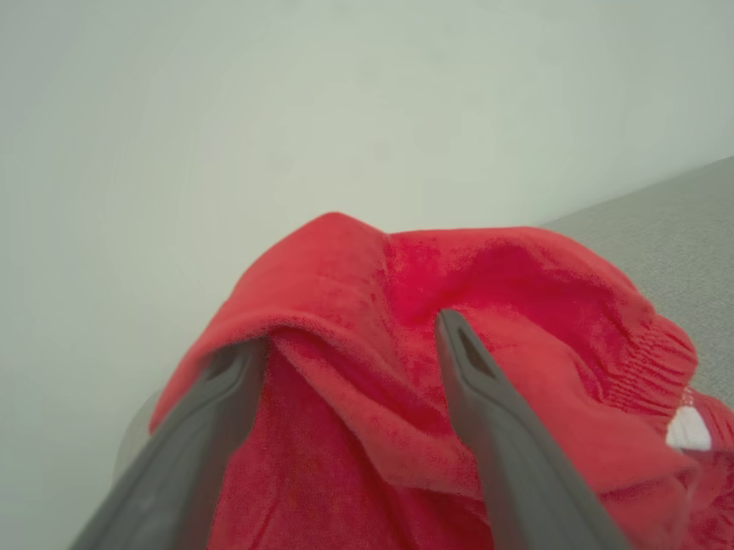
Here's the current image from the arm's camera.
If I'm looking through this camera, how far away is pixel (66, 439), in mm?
435 millimetres
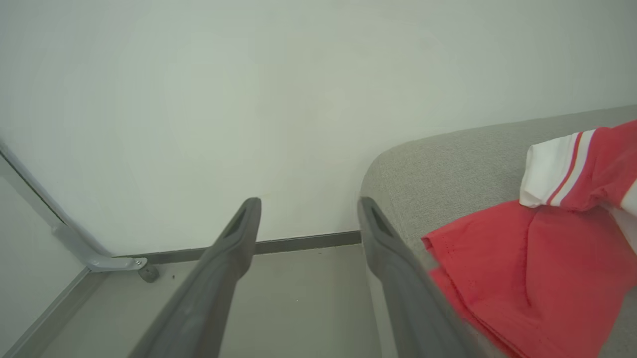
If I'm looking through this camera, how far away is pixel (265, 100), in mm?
483 millimetres
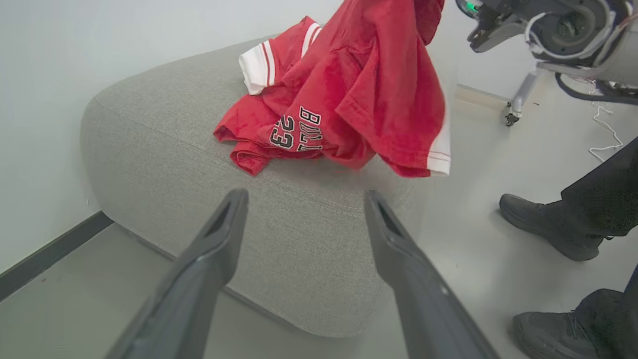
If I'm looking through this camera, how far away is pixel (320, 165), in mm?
366 millimetres
